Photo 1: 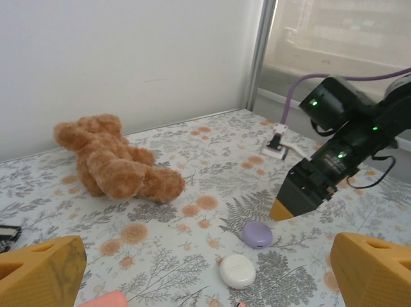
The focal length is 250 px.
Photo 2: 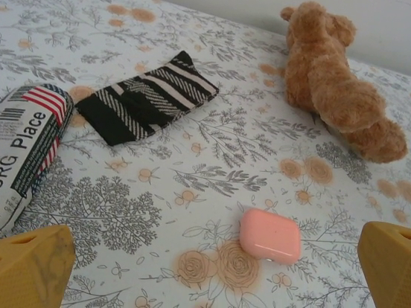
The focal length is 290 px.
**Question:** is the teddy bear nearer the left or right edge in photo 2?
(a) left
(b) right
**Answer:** b

